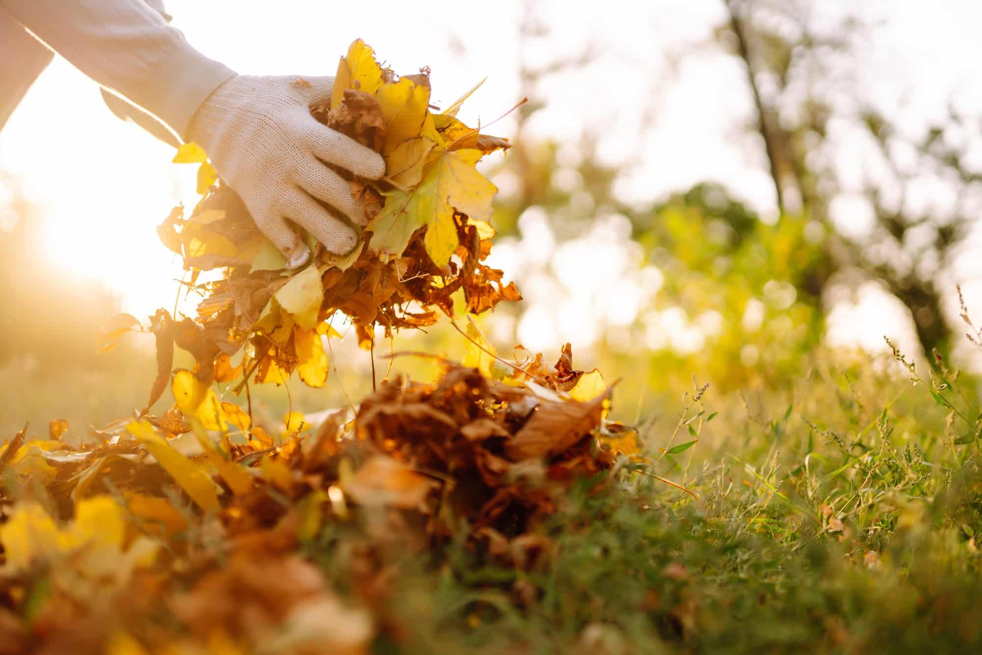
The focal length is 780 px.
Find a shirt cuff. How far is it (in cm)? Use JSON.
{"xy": [179, 85], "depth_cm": 71.1}
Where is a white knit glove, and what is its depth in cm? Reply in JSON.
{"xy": [284, 158], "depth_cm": 65.8}
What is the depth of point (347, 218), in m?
0.673
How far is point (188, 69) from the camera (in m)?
0.712
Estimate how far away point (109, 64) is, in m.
0.720
